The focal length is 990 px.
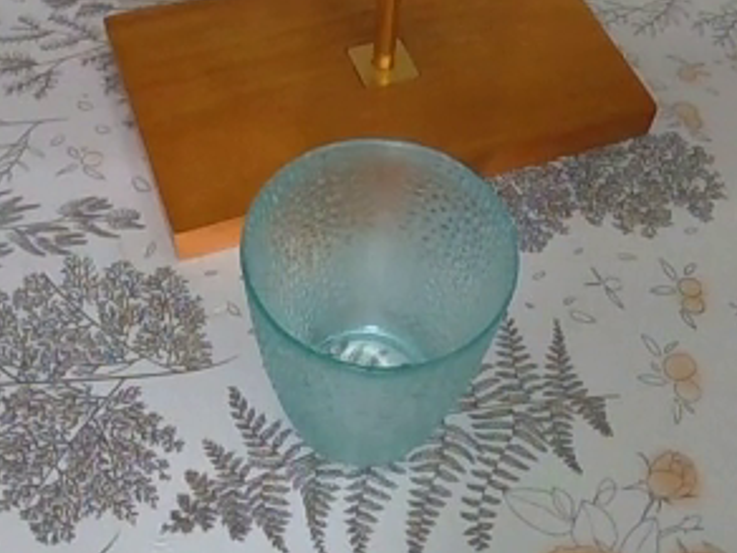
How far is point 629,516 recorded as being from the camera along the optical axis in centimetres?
33.7

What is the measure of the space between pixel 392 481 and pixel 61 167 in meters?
0.184

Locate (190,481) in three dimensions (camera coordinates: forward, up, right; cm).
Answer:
(33.6, -6.8, -5.9)

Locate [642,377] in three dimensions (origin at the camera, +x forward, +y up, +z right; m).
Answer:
(0.365, -0.038, 0.103)

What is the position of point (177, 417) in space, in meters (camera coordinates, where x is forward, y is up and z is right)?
(0.347, -0.048, -0.065)

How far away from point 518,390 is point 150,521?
13.5 centimetres

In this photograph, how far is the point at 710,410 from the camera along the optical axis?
36.0 cm

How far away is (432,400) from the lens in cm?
28.0

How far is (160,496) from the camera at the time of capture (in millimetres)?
333

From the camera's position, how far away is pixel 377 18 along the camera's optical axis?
15.58 inches

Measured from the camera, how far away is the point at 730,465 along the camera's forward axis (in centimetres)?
34.8

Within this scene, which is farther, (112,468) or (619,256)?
(619,256)

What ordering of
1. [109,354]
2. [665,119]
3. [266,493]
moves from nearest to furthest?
[266,493] → [109,354] → [665,119]

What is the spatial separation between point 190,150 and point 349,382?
0.163 metres

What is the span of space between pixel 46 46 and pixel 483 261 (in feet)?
0.813

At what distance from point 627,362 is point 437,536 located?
0.100 m

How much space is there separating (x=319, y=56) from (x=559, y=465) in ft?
0.646

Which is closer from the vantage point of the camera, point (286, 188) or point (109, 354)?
point (286, 188)

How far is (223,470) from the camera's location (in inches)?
13.30

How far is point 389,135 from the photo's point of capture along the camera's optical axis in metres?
0.399

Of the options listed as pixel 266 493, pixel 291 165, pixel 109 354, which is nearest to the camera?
pixel 291 165

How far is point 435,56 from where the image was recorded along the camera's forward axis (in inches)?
16.69
